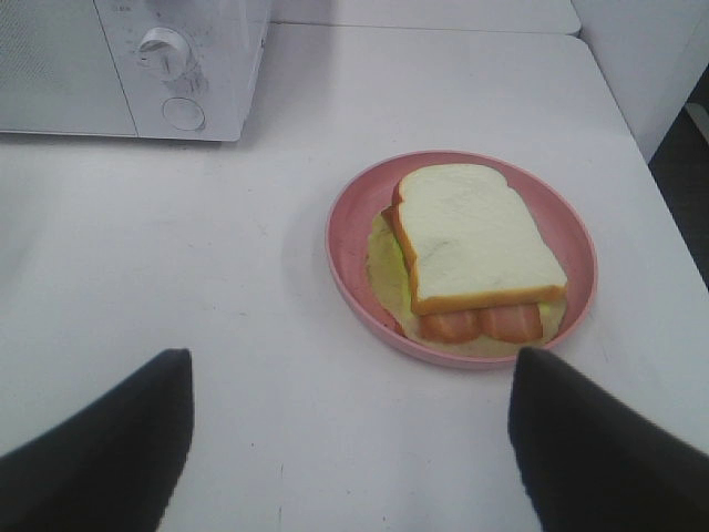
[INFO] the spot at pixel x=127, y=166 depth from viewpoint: 51.0 cm
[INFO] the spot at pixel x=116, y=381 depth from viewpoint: 37.6 cm
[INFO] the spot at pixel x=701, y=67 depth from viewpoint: 49.6 cm
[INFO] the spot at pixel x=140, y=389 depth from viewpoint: 9.5 cm
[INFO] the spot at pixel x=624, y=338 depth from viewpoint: 41.1 cm
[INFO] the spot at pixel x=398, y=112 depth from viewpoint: 57.7 cm
